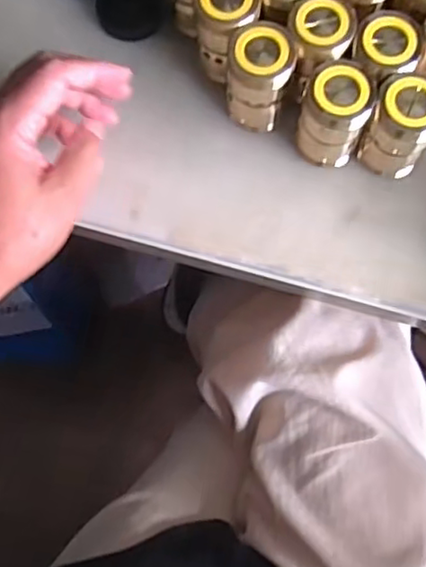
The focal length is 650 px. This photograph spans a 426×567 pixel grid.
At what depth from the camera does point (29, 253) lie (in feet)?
1.15

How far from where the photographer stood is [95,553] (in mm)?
513

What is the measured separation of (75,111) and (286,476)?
0.946 ft

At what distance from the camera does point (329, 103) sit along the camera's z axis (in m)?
0.36

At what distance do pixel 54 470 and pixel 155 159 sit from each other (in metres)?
0.84

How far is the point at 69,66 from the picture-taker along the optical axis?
1.141ft

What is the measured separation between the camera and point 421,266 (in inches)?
16.57

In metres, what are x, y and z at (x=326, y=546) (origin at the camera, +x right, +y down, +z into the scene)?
(0.075, 0.171, 0.436)

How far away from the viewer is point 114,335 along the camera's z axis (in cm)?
111.0

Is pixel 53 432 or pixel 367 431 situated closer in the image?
pixel 367 431

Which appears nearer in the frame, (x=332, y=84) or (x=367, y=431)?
(x=332, y=84)

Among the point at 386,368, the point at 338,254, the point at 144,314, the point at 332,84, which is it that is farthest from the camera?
the point at 144,314

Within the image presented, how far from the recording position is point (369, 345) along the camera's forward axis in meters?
0.45

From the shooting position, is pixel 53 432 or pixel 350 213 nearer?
pixel 350 213

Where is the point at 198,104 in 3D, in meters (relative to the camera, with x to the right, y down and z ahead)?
(-0.010, -0.123, 0.435)

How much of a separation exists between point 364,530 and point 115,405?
0.72m

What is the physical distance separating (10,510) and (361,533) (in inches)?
32.36

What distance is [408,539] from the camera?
0.44m

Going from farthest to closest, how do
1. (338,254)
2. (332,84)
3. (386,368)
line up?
(386,368) → (338,254) → (332,84)

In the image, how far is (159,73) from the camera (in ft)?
1.44

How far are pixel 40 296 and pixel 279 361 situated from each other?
2.395ft

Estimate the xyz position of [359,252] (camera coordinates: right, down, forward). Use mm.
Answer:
(94, -20, 414)

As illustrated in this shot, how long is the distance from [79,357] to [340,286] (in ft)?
2.56
